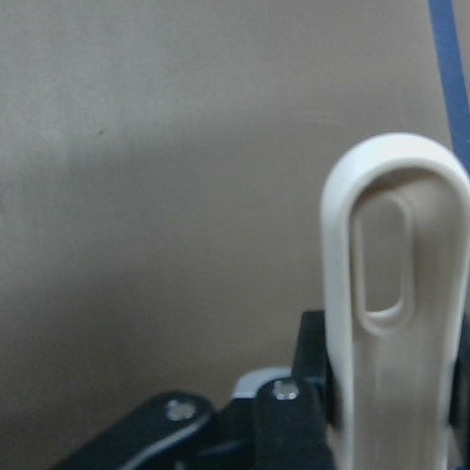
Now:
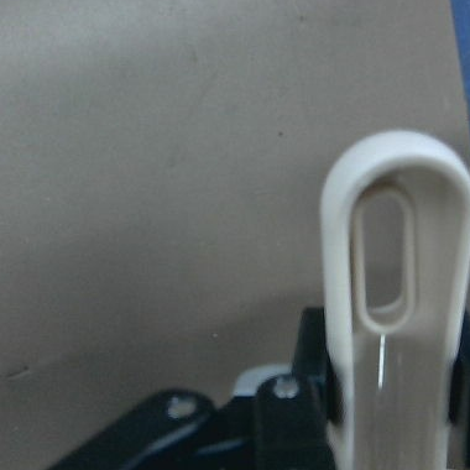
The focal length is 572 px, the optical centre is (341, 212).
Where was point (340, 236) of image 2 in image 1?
moved
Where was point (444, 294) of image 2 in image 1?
moved
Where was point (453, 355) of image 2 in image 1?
moved
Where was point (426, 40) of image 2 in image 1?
out of view
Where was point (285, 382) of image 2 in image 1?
on the gripper
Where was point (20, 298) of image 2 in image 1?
out of view
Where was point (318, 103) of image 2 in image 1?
out of view
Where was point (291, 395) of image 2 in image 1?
on the gripper
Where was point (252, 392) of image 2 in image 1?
on the gripper
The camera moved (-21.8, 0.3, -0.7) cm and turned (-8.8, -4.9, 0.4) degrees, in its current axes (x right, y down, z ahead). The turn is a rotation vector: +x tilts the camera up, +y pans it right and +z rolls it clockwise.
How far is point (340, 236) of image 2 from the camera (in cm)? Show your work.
Same point in image 1: it moved, so can't triangulate
Depth ≈ 12.3 cm
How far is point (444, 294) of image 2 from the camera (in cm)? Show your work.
Same point in image 1: it moved, so can't triangulate
Depth ≈ 13.7 cm
